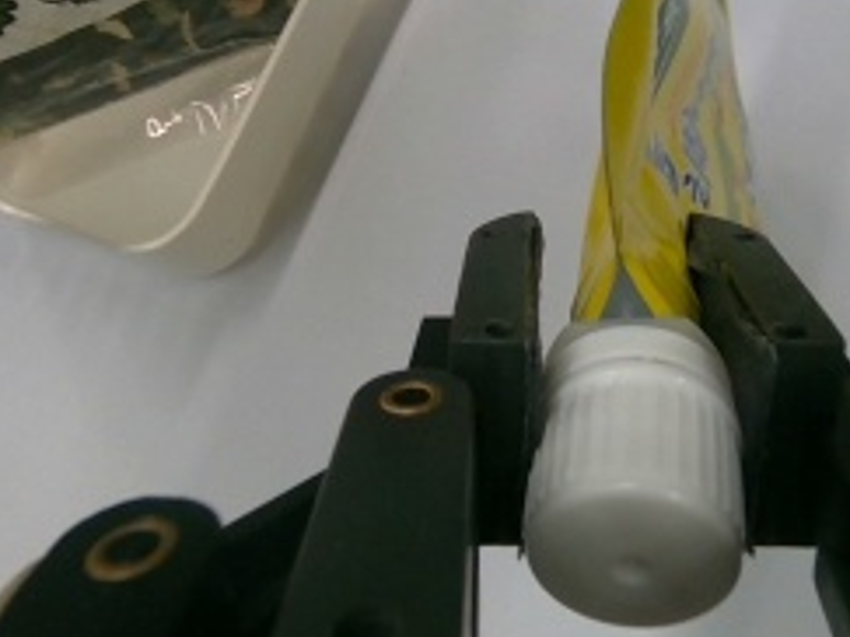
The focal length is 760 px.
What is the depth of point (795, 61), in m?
0.294
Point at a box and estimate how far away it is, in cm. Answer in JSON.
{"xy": [159, 173], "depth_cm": 31.8}
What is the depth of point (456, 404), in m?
0.074
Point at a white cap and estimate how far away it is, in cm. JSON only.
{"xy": [631, 530], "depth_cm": 7.3}
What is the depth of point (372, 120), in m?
0.315
